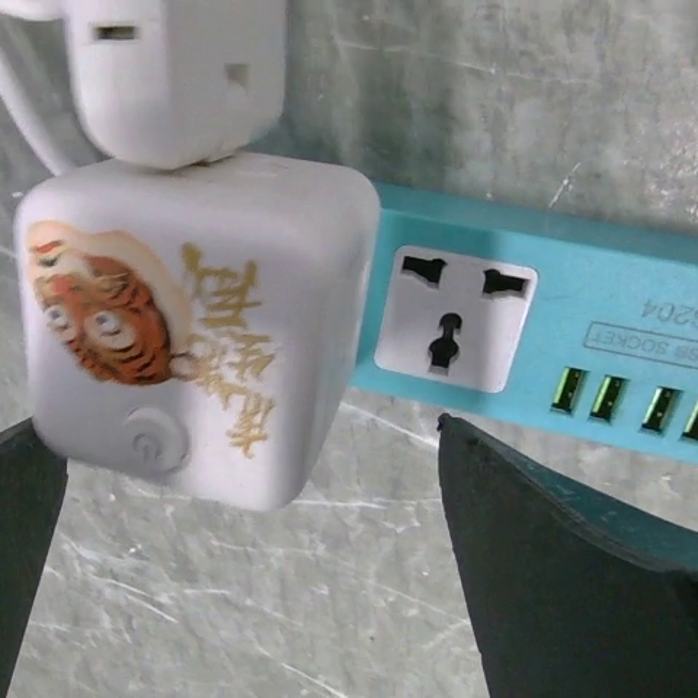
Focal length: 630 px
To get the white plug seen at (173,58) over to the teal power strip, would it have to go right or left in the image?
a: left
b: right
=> b
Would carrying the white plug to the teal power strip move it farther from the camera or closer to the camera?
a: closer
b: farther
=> b
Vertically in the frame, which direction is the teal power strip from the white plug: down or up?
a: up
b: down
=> b
